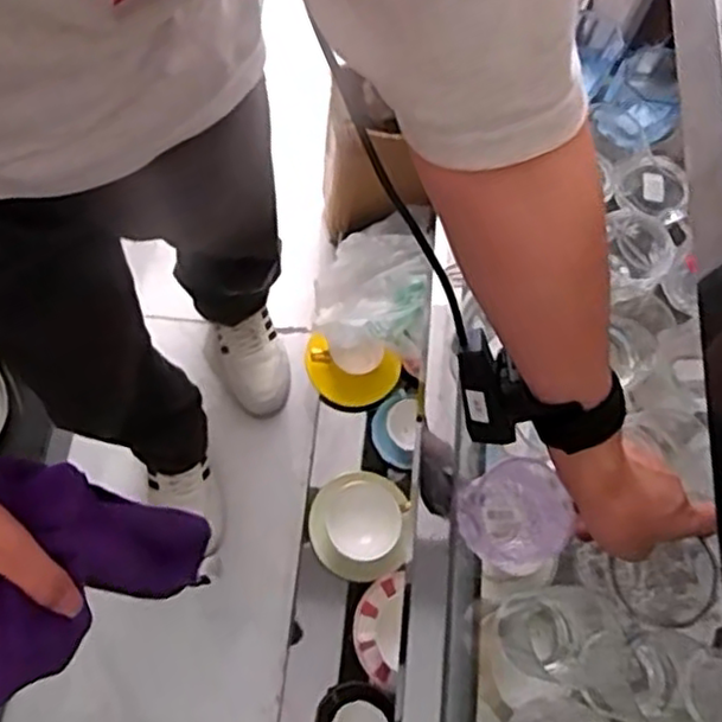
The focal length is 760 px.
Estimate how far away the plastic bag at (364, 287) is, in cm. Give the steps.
Edges: (394, 212), (395, 351)
True size ≈ 20.2 cm
Apparent size = √((395 - 394)² + (351 - 212)²) = 139 px
Depth = focal length · true size / apparent size = 760 · 20.2 / 139 = 110.4 cm
